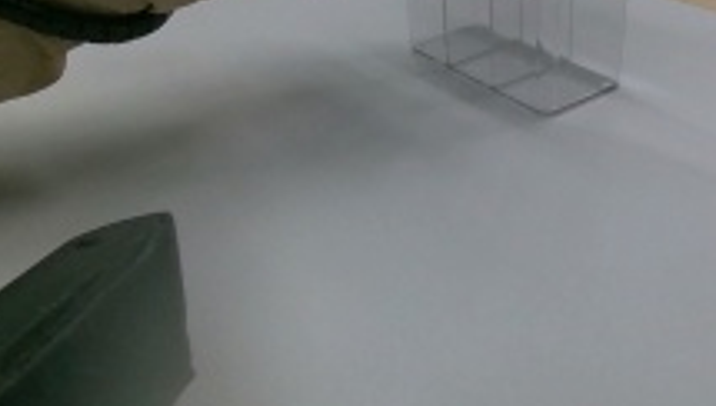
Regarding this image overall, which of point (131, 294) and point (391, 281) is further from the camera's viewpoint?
point (391, 281)

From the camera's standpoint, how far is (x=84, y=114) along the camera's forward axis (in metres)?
0.431

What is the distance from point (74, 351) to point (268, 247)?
0.237 m

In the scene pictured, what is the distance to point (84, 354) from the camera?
0.070 meters

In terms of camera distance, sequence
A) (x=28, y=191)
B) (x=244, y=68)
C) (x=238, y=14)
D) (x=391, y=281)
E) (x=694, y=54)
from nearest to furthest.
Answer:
(x=391, y=281) → (x=28, y=191) → (x=694, y=54) → (x=244, y=68) → (x=238, y=14)

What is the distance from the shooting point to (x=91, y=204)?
1.149 ft

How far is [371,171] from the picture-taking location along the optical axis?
343mm

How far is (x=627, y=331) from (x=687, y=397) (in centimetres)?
3.2

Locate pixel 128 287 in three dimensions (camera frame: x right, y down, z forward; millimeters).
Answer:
(-23, 8, 77)

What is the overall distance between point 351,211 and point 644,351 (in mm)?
139

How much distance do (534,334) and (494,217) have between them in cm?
7.0

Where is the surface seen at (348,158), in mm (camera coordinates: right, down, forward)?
(-4, -22, 355)

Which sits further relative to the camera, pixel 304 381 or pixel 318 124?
pixel 318 124

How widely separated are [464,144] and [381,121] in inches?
2.03

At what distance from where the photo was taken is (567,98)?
0.366m

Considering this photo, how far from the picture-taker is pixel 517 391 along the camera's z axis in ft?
0.735

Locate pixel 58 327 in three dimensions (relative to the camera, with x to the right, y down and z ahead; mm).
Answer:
(-26, 11, 68)

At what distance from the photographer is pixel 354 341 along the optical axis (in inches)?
9.99

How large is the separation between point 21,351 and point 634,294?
0.226 meters

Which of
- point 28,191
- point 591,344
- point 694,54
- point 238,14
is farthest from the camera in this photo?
point 238,14

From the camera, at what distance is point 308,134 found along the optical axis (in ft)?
1.250

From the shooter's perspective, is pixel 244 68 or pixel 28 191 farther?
pixel 244 68

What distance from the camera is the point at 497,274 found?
0.270 meters
